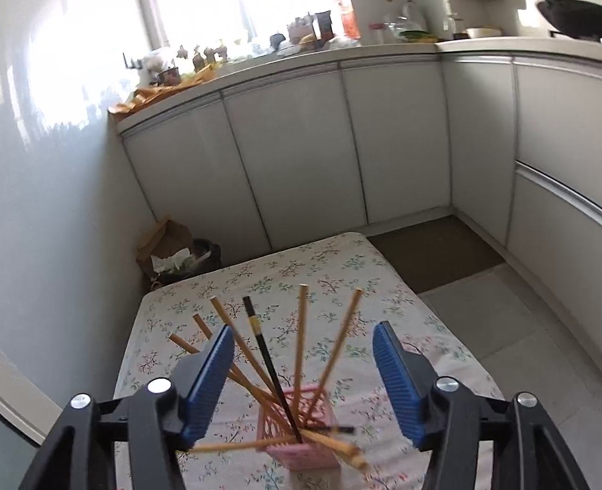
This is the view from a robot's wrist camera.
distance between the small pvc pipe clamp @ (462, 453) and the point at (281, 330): no small pvc pipe clamp visible
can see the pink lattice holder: 1
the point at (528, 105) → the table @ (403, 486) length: 86.7 cm
